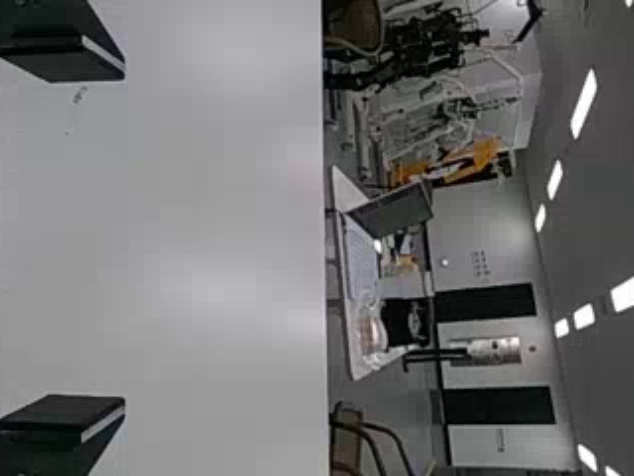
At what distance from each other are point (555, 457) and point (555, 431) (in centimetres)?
47.7

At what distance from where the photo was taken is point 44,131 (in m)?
0.238

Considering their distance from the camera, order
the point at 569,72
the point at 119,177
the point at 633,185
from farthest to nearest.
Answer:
1. the point at 569,72
2. the point at 633,185
3. the point at 119,177

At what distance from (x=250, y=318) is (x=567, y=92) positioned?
6.561 m

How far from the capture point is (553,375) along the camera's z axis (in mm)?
7601

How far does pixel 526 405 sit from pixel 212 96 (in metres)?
8.967

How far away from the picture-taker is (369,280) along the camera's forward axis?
4.567ft

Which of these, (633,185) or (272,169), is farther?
(633,185)

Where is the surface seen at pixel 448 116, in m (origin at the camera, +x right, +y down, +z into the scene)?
(1.307, -1.210, 4.206)

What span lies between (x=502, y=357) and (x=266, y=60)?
841.4cm

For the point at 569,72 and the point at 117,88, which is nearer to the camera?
the point at 117,88

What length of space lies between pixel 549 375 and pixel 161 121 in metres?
8.861

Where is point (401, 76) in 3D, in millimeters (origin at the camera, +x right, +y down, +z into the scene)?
(672, -1290, 3396)

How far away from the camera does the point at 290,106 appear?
0.631 meters

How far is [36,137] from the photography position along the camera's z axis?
0.234 m

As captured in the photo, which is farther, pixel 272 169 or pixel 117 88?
pixel 272 169

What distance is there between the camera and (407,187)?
1.200m

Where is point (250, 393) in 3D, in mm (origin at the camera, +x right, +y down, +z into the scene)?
(-63, 149, 415)

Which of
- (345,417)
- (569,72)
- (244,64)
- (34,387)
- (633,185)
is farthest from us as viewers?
(569,72)

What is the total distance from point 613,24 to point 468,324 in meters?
5.269

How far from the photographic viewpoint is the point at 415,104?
200.04 inches

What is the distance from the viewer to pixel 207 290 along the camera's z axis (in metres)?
0.365

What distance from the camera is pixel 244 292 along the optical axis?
0.427m
